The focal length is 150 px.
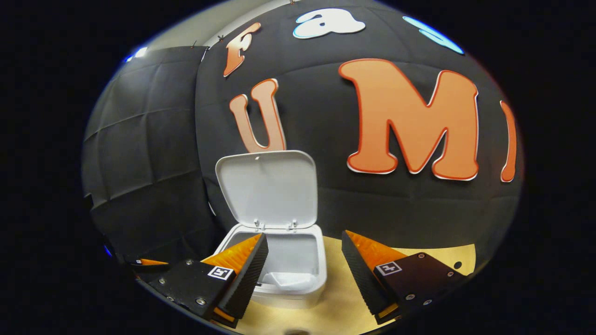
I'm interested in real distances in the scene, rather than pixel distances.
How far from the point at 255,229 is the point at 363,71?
0.45 metres

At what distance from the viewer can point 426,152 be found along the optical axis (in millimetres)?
221

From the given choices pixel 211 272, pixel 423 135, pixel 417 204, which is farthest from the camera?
pixel 417 204

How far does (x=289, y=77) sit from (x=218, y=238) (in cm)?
98.4

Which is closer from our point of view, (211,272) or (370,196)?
(211,272)

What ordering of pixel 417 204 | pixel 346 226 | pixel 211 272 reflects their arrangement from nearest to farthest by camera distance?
pixel 211 272 → pixel 417 204 → pixel 346 226

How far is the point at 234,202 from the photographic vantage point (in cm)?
28.2

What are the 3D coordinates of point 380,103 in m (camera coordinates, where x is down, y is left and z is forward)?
(-0.153, -0.162, 0.238)

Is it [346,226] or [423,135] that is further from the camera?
[346,226]

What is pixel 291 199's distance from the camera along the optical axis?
0.27 metres

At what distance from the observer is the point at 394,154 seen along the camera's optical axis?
269 mm

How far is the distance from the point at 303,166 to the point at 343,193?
20.1cm

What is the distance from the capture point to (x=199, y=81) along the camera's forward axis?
486 millimetres

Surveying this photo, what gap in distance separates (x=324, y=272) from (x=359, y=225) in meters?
0.27

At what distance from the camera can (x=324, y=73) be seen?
0.27 meters

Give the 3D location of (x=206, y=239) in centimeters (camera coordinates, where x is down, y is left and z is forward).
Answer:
(45.0, 54.4, 66.9)

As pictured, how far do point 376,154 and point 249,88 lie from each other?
45.6 centimetres

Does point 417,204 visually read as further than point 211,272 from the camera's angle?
Yes

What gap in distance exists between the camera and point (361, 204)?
0.37 metres

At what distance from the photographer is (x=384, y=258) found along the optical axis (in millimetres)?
77

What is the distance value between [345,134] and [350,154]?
5.4 cm

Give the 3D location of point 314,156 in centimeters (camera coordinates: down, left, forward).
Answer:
(-4.6, -4.0, 38.8)

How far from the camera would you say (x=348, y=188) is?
370mm
